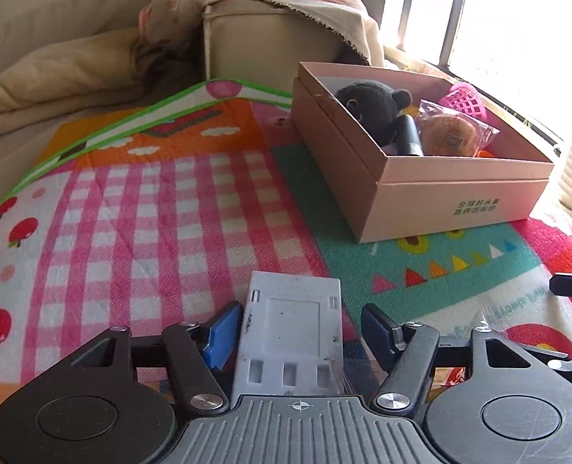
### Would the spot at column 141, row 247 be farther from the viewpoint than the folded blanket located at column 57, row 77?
Nope.

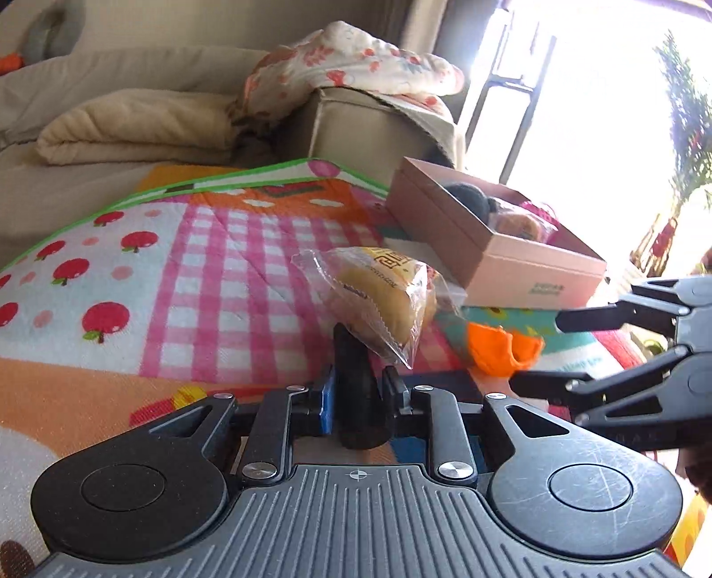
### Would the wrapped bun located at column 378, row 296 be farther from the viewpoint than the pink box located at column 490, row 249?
Nope.

